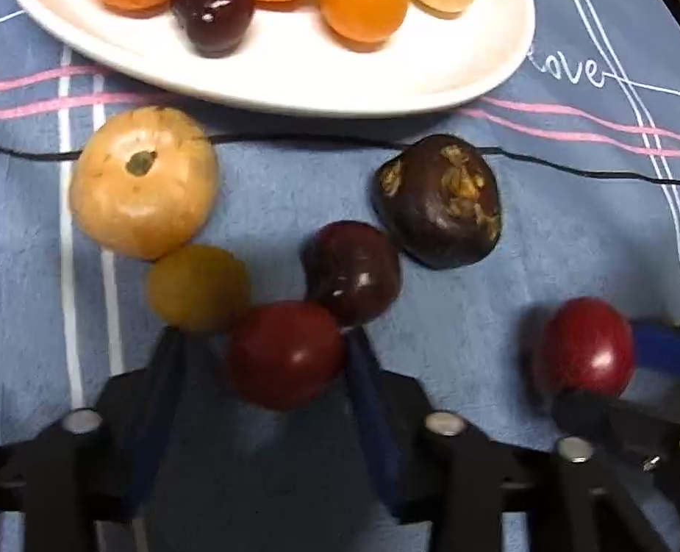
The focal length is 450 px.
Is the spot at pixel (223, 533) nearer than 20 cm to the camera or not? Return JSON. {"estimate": true}
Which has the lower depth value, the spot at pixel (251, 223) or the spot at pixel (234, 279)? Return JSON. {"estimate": "spot at pixel (234, 279)"}
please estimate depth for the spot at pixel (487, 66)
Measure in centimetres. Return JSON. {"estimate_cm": 16}
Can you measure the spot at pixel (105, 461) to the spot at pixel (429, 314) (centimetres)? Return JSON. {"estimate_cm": 11}
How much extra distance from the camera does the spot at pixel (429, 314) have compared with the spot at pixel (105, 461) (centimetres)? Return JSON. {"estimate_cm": 9}
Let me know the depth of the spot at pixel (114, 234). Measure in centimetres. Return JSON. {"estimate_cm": 11}
